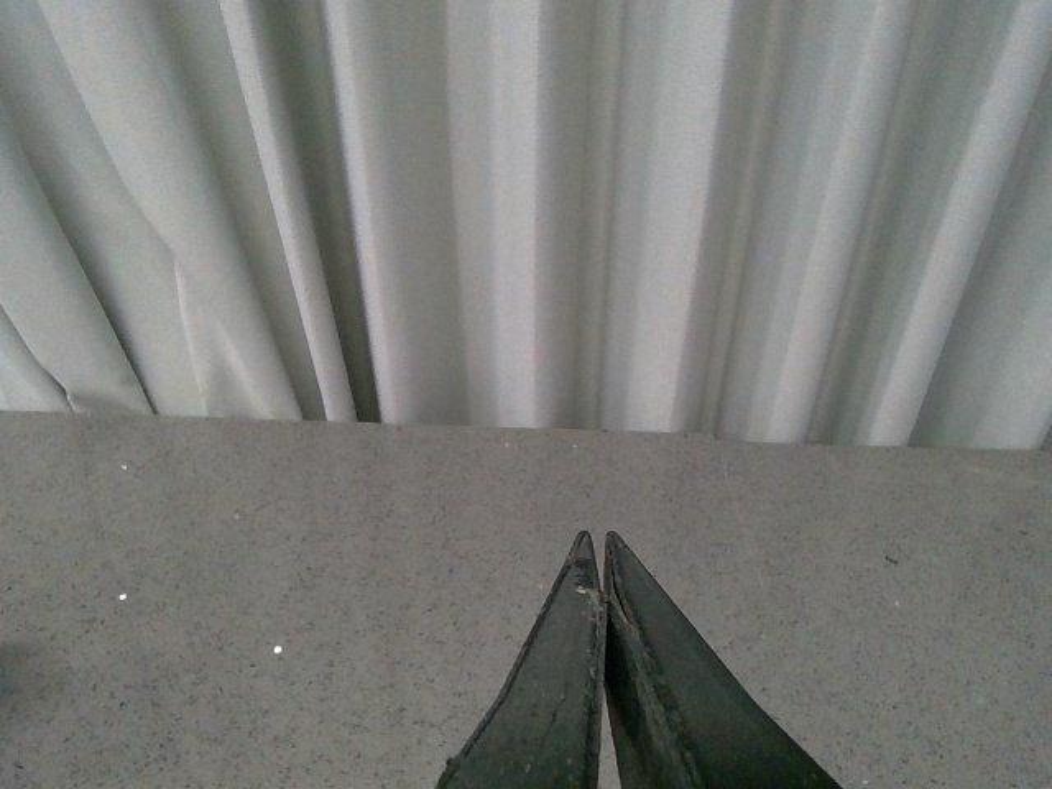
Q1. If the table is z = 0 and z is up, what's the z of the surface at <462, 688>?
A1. 0.0 inches

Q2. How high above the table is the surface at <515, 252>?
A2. 6.6 inches

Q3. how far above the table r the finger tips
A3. 11.1 inches

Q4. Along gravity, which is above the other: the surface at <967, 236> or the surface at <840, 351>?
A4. the surface at <967, 236>

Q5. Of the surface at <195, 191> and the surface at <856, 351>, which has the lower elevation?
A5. the surface at <856, 351>

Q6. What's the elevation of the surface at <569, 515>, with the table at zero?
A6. 0.0 inches

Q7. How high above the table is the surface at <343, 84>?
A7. 11.9 inches

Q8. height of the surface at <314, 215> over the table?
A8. 7.7 inches

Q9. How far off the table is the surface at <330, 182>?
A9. 8.7 inches

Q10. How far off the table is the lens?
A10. 13.9 inches

